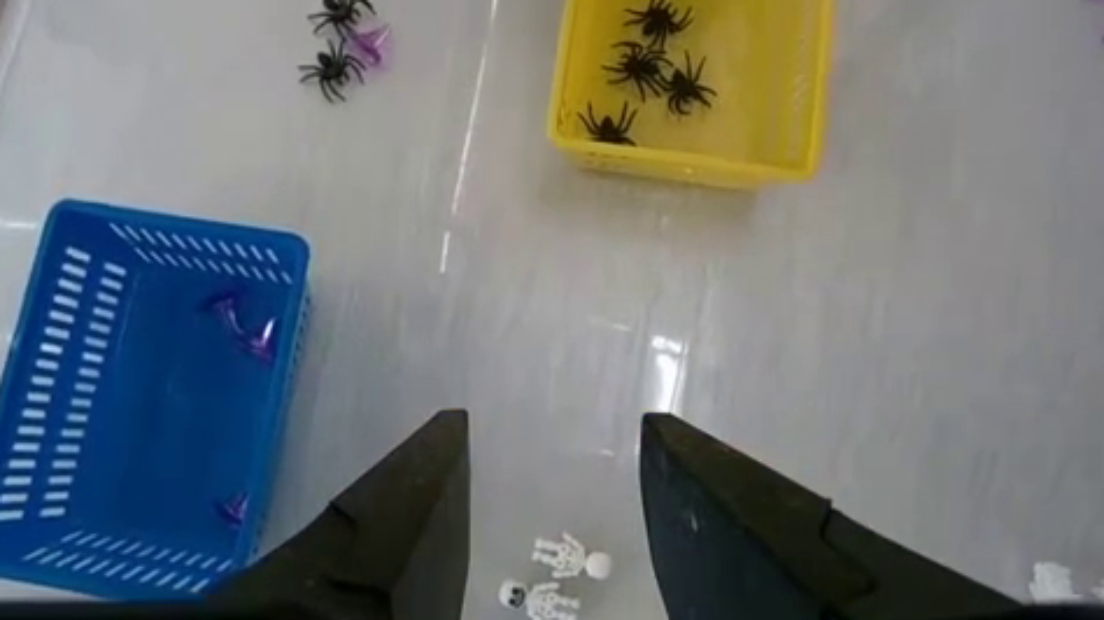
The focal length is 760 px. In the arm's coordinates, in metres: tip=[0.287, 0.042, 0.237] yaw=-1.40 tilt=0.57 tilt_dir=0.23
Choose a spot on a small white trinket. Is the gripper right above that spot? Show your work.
Small white trinket: at (553, 609)
Spot straight below the gripper: (534, 472)
Gap right in the picture ≈ 0.007 m
Gap up in the picture ≈ -0.059 m
Picture right, in the arm's axes = (cos(yaw), sin(yaw)) = (cos(-1.40), sin(-1.40)) = (0.170, -0.985)
Picture up, in the arm's axes = (-sin(yaw), cos(yaw)) = (0.985, 0.170)
Move = gap right * picture right + gap up * picture up = 0.007 * (0.170, -0.985) + (-0.059) * (0.985, 0.170) = (-0.057, -0.017) m
New position = tip + move = (0.287, 0.042) + (-0.057, -0.017) = (0.230, 0.025) m
Length of the move = sqrt((-0.057)^2 + (-0.017)^2) = 0.059 m
Lined up (within 0.02 m)? 0.059 >= 0.02, so no
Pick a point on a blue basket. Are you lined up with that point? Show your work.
Blue basket: at (138, 418)
Spot straight below the gripper: (534, 472)
Gap right in the picture ≈ -0.184 m
Gap up in the picture ≈ 0.025 m
Picture right, in the arm's axes = (cos(yaw), sin(yaw)) = (cos(-1.40), sin(-1.40)) = (0.170, -0.985)
Picture up, in the arm's axes = (-sin(yaw), cos(yaw)) = (0.985, 0.170)
Move = gap right * picture right + gap up * picture up = -0.184 * (0.170, -0.985) + 0.025 * (0.985, 0.170) = (-0.007, 0.185) m
New position = tip + move = (0.287, 0.042) + (-0.007, 0.185) = (0.280, 0.227) m
Length of the move = sqrt((-0.007)^2 + 0.185^2) = 0.185 m
Lined up (within 0.02 m)? 0.185 >= 0.02, so no
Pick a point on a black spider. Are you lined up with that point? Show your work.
Black spider: at (334, 64)
Spot straight below the gripper: (534, 472)
Gap right in the picture ≈ -0.098 m
Gap up in the picture ≈ 0.203 m
Picture right, in the arm's axes = (cos(yaw), sin(yaw)) = (cos(-1.40), sin(-1.40)) = (0.170, -0.985)
Picture up, in the arm's axes = (-sin(yaw), cos(yaw)) = (0.985, 0.170)
Move = gap right * picture right + gap up * picture up = -0.098 * (0.170, -0.985) + 0.203 * (0.985, 0.170) = (0.183, 0.131) m
New position = tip + move = (0.287, 0.042) + (0.183, 0.131) = (0.470, 0.173) m
Length of the move = sqrt(0.183^2 + 0.131^2) = 0.225 m
Lined up (within 0.02 m)? 0.225 >= 0.02, so no
